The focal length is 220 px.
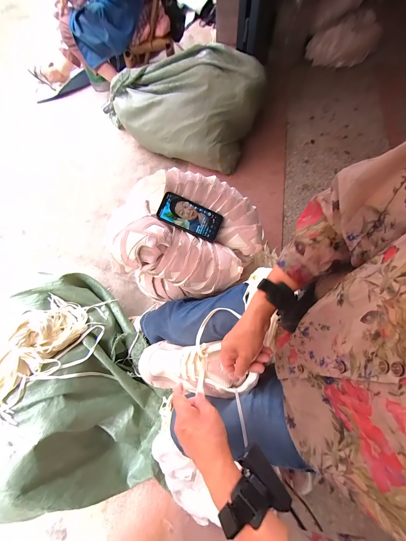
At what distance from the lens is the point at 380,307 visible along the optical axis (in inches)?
8.16

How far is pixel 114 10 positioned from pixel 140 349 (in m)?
1.568

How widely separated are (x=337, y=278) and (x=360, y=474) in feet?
0.772

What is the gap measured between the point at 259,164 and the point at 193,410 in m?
1.145

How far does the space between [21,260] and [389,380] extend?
138.4 centimetres

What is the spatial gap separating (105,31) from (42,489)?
1.897 meters

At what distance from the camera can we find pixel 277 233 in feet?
3.365

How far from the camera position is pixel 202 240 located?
566 mm

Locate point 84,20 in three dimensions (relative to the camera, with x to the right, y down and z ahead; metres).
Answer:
(-0.608, -1.279, 1.106)

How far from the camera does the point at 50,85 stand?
1.495m

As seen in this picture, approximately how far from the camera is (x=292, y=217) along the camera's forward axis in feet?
3.311

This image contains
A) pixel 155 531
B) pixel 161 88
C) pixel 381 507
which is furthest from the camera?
pixel 161 88

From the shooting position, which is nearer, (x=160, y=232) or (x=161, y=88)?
(x=160, y=232)

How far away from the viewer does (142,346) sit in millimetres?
751

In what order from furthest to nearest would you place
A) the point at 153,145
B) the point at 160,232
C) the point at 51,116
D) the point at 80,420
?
the point at 51,116
the point at 153,145
the point at 80,420
the point at 160,232

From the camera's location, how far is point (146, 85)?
1063 millimetres

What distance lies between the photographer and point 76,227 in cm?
112.0

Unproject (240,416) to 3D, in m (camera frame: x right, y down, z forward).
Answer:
(0.065, 0.253, 0.375)

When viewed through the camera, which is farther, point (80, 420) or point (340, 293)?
point (80, 420)

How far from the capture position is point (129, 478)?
704 mm

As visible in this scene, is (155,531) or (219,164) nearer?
(155,531)

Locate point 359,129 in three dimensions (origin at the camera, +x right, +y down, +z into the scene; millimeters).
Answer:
(880, -793, 1218)

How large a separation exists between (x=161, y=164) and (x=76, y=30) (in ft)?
2.605
